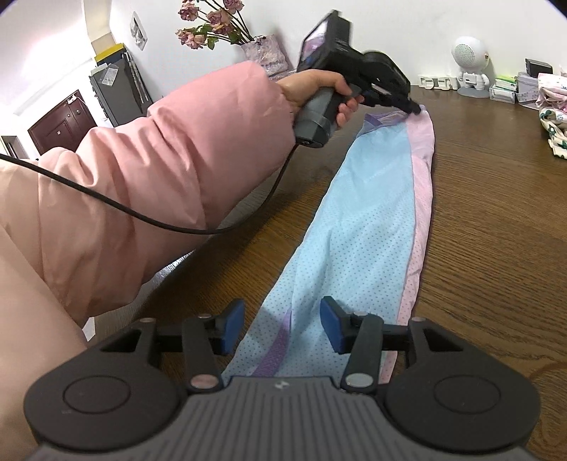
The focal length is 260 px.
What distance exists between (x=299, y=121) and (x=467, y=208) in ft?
0.639

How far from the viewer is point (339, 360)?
0.137 m

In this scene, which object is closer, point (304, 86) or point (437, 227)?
point (437, 227)

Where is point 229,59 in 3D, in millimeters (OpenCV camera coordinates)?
(-266, -888, 1058)

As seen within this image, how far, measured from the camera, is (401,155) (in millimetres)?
267

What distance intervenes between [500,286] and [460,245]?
0.157 feet

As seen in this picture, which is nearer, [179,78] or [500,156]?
[500,156]

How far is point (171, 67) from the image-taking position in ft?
5.257

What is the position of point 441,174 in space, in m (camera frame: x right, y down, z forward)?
(0.165, -0.069, 0.235)

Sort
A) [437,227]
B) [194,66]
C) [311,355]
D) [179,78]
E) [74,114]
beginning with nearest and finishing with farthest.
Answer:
1. [311,355]
2. [437,227]
3. [194,66]
4. [179,78]
5. [74,114]

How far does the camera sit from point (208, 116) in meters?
0.210

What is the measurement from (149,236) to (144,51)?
268.4 centimetres

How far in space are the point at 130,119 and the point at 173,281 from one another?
314.0cm

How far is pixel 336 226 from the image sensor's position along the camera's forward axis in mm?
206

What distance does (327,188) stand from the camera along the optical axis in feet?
0.937

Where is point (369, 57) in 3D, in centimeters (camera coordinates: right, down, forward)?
(10.0, -21.4, 24.3)

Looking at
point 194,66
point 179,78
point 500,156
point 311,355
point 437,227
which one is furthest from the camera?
point 179,78

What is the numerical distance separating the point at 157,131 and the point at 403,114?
1.178 feet

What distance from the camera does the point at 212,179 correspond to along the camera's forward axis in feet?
0.743

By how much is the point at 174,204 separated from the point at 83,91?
4.706 meters

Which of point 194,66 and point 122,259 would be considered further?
point 194,66

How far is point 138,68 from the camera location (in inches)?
87.24

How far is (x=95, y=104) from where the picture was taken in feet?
9.795
